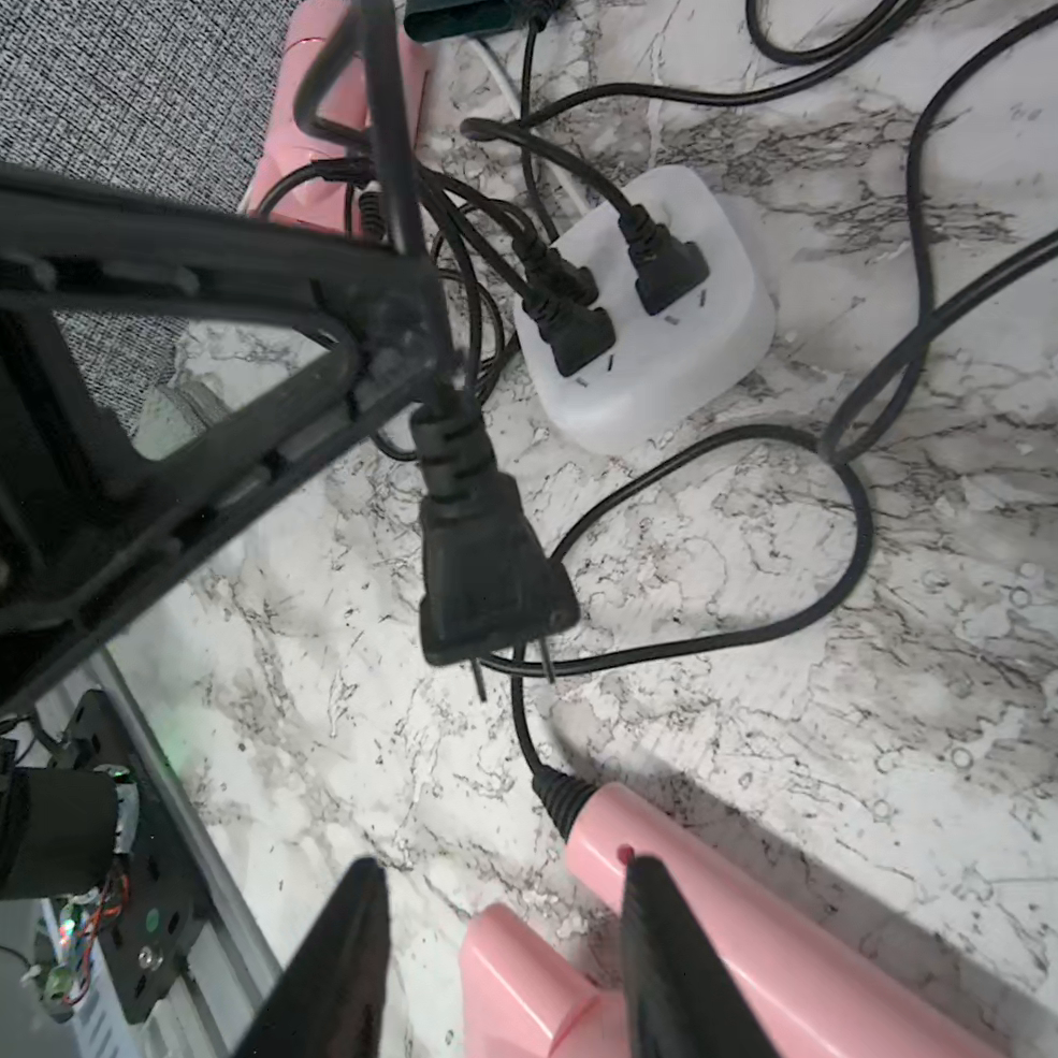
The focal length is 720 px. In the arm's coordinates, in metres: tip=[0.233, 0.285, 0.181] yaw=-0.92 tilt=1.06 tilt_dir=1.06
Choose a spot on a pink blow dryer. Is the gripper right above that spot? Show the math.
Pink blow dryer: pixel (805, 993)
Where the gripper would land: (834, 897)
Offset right in the image ≈ -0.004 m
Offset up in the image ≈ -0.021 m
Image right, in the arm's axes = (cos(yaw), sin(yaw)) = (cos(-0.92), sin(-0.92)) = (0.606, -0.796)
Image up, in the arm's axes = (-sin(yaw), cos(yaw)) = (0.796, 0.606)
Move = offset right * image right + offset up * image up = -0.004 * (0.606, -0.796) + (-0.021) * (0.796, 0.606) = (-0.019, -0.010) m
Goal = tip + move = (0.233, 0.285) + (-0.019, -0.010) = (0.214, 0.275) m
Distance to move = sqrt((-0.019)^2 + (-0.010)^2) = 0.021 m
Lined up (within 0.02 m)? 0.021 >= 0.02, so no
